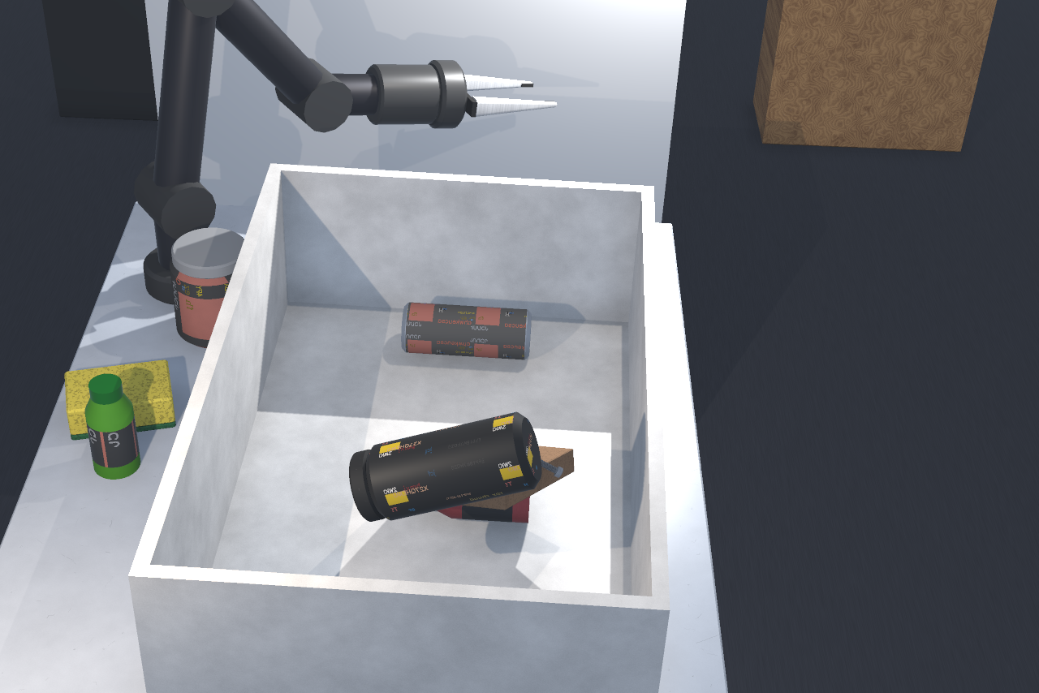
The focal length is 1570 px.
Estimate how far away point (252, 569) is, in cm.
140.1
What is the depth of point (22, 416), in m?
2.625
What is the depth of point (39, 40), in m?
3.720
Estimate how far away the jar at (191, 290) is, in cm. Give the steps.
True size ≈ 11.5 cm
Edges: (177, 331), (213, 228)
Apparent size = √((213 − 177)² + (331 − 228)²) = 109 px
Distance = focal length × true size ÷ apparent size = 1570 × 11.5 ÷ 109 = 165.6 cm
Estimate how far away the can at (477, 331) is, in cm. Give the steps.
True size ≈ 13.3 cm
Edges: (402, 327), (530, 334)
Apparent size = √((530 − 402)² + (334 − 327)²) = 128 px
Distance = focal length × true size ÷ apparent size = 1570 × 13.3 ÷ 128 = 163.1 cm
